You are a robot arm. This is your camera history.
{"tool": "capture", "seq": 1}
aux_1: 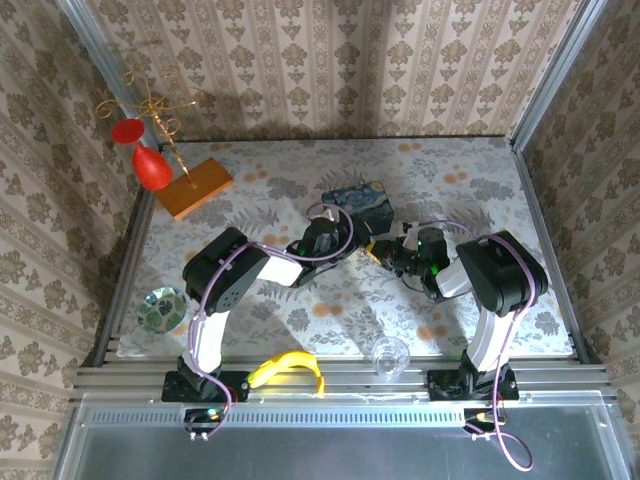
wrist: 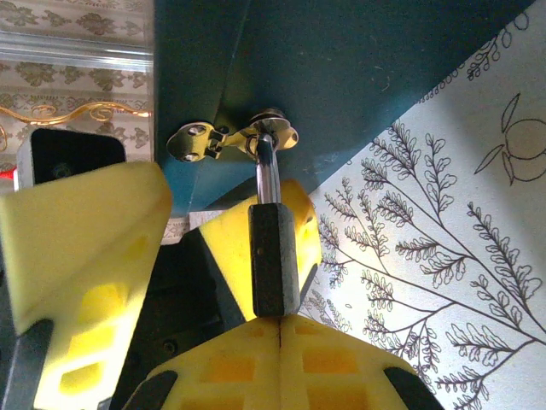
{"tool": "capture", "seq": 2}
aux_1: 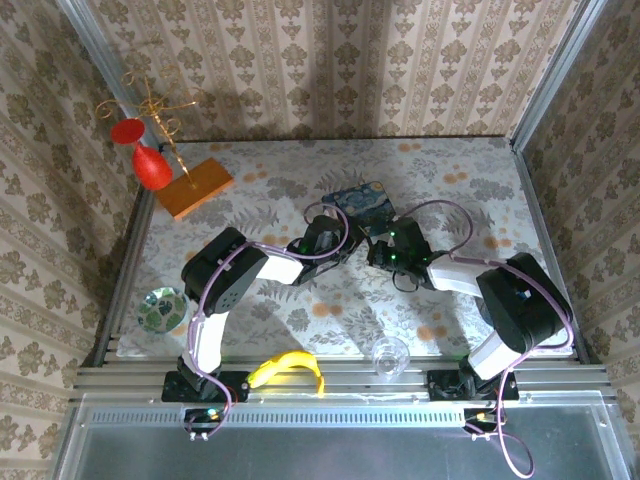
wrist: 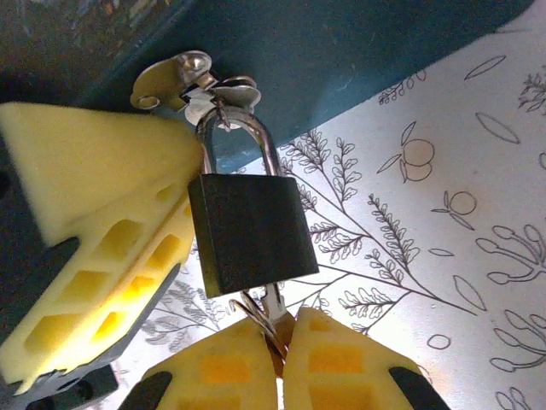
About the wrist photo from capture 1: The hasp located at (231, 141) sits ninety-nine millimetres from the camera.
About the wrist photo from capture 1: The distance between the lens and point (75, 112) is five hundred thirty-six millimetres.
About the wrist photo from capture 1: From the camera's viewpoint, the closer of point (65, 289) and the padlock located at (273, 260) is point (65, 289).
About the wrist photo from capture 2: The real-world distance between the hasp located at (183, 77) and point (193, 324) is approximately one hundred eighteen millimetres.
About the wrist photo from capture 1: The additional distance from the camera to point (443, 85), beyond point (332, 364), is twenty-one millimetres.
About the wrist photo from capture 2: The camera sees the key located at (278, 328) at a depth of seventy-nine millimetres.
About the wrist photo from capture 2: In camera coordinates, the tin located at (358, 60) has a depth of ninety millimetres.
